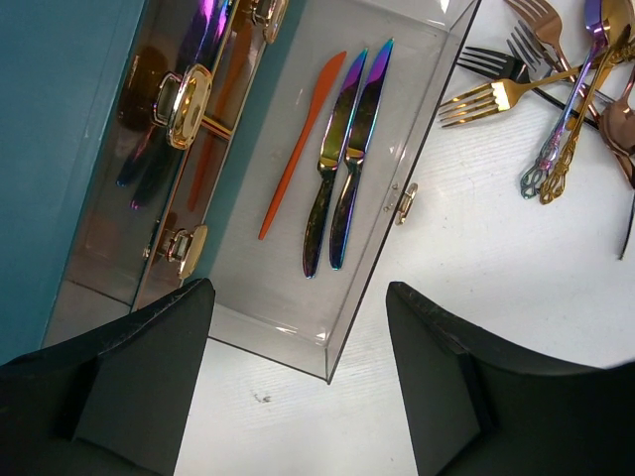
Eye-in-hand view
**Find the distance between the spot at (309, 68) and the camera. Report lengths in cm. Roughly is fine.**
Roughly 36 centimetres from the viewpoint.

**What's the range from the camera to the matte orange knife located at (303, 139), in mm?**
367 millimetres.

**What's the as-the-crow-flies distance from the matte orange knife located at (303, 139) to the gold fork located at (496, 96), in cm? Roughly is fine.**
Roughly 17 centimetres in a straight line.

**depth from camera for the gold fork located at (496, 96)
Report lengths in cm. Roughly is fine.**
I'd say 33 centimetres.

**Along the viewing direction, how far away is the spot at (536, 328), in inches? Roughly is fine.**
The depth is 15 inches.

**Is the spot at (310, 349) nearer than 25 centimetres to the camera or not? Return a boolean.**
False

